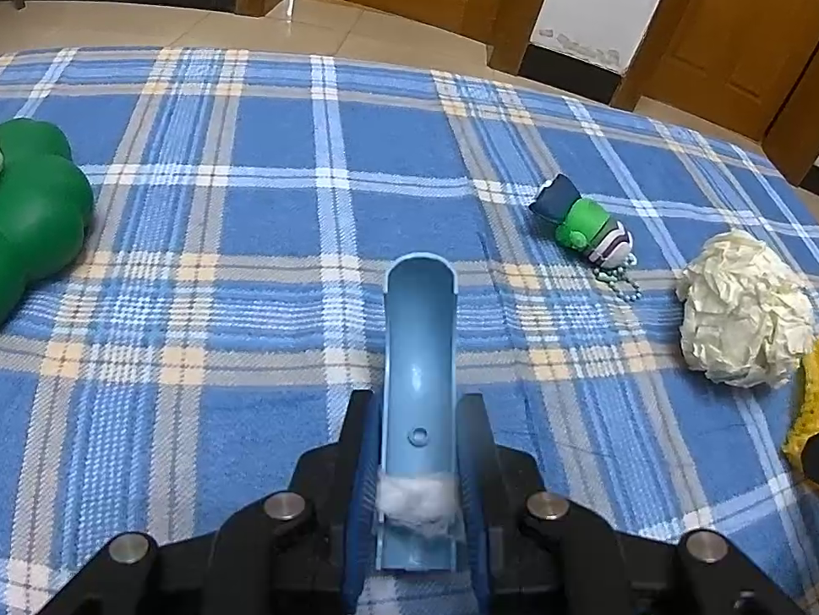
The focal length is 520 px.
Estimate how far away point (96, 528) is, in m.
0.098
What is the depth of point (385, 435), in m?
0.112
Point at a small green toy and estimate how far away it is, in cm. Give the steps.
Pixel: (586, 227)
Edges: (541, 189), (629, 268)
Size in the image = √((629 − 541)² + (268 − 189)²) = 118 px
Real size ≈ 4.8 cm
Distance from the camera = focal length × real size ÷ size in the image = 520 × 4.8 ÷ 118 = 21.2 cm
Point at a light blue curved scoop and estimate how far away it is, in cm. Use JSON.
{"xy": [417, 288], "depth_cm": 12.9}
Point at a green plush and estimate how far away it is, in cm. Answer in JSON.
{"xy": [37, 205], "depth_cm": 12.9}
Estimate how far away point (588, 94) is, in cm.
165.7
